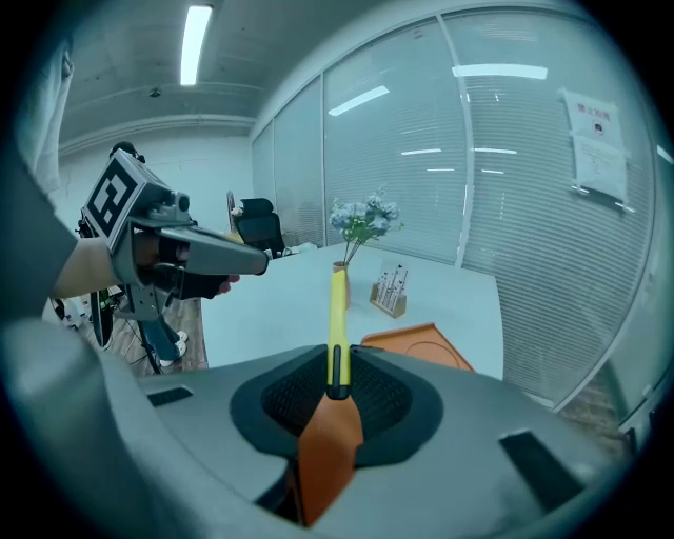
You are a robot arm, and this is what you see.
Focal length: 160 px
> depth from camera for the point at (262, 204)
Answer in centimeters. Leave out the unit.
141.2
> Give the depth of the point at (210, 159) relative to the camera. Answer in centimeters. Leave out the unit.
222.4
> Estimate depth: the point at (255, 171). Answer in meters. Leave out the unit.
2.559
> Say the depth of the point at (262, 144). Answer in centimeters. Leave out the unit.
210.5
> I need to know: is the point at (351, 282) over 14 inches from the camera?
yep
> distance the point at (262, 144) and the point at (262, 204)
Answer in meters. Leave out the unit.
1.662
